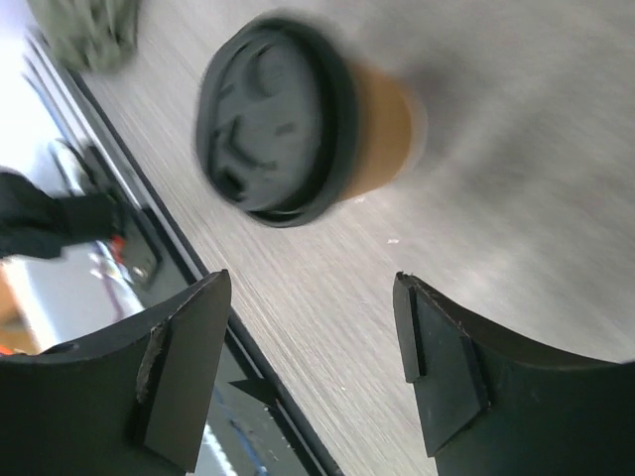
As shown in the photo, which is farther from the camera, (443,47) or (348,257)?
(348,257)

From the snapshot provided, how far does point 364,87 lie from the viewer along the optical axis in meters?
0.150

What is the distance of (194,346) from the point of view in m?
0.111

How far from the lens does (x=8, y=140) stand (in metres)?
0.641

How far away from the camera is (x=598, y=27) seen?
0.537 feet

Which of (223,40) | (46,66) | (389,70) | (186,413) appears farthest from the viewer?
(46,66)

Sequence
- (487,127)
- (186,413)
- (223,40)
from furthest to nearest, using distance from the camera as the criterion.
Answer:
(223,40) → (487,127) → (186,413)

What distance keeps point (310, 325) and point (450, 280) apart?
0.122 metres

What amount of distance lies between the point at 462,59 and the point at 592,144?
7.5 cm

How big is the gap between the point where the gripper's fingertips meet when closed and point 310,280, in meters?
0.145

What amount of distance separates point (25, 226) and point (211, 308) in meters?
0.337

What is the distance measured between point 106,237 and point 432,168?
0.385m

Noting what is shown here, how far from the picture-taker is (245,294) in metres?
0.346

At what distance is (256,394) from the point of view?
14.10 inches

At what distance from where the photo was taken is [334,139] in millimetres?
142

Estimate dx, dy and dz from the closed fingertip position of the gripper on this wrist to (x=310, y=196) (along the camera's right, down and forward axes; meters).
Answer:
(-0.001, -0.034, 0.001)

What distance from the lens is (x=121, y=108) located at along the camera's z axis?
428 mm

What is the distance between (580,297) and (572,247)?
0.024 metres

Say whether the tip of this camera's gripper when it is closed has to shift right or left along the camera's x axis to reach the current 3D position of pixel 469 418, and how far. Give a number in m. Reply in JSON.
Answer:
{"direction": "right", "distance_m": 0.035}

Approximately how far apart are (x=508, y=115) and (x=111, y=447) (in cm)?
20.4

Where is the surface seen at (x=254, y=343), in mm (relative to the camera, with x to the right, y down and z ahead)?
(-62, 101, 370)

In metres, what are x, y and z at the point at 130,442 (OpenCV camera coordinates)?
(-0.037, 0.040, 0.076)

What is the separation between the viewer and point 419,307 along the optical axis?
0.122m

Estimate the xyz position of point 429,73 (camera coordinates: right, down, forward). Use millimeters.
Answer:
(60, -90, 211)

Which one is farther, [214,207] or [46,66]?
[46,66]

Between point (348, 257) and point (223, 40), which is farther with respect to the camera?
point (223, 40)

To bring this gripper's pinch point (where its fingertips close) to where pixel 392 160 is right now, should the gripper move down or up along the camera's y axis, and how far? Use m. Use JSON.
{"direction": "up", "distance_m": 0.056}
